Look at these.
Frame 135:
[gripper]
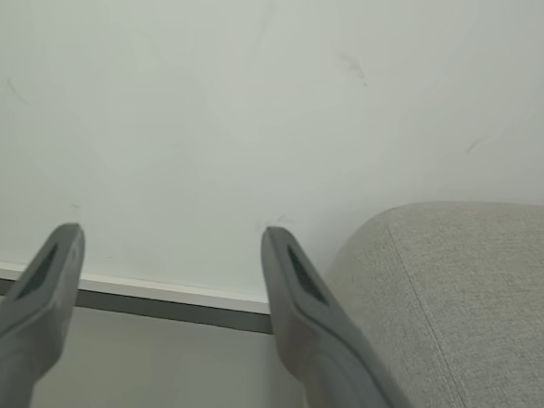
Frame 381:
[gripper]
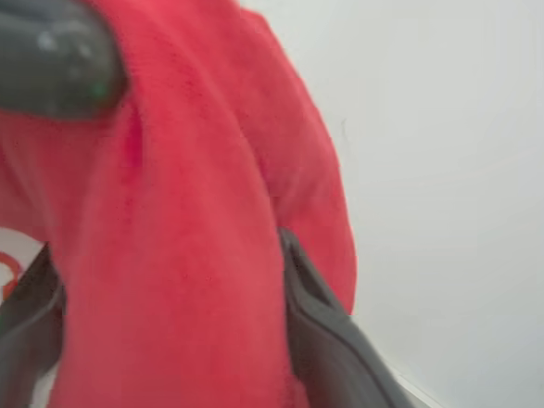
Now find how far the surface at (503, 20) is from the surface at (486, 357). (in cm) 40.0 cm.
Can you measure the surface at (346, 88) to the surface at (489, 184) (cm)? 21.2 cm.
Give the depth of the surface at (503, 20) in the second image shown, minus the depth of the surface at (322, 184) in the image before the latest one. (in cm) -11.2 cm.
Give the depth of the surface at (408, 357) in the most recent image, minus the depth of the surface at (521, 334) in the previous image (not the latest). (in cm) 38.3 cm.
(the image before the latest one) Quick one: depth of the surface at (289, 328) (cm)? 8.9 cm.
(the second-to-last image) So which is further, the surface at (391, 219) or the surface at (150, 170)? The surface at (150, 170).
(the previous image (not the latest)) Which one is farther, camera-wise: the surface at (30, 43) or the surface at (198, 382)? The surface at (198, 382).
